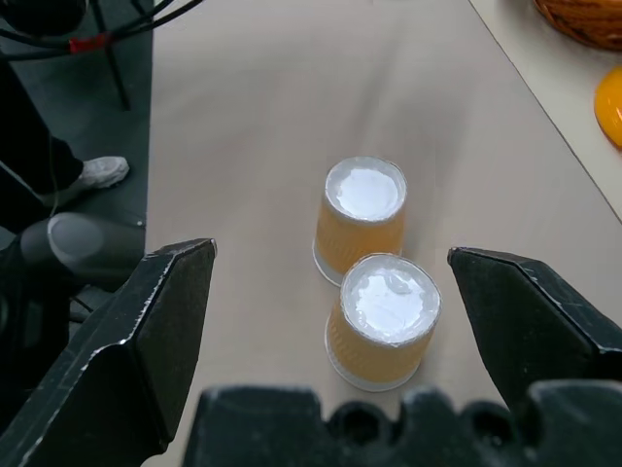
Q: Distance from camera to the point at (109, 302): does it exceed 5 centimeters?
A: Yes
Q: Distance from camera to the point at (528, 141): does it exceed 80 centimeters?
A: No
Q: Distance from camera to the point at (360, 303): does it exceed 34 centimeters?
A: No
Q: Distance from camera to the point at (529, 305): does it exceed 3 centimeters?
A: Yes
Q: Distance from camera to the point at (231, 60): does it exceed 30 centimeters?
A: Yes
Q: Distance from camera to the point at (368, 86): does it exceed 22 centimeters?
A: Yes
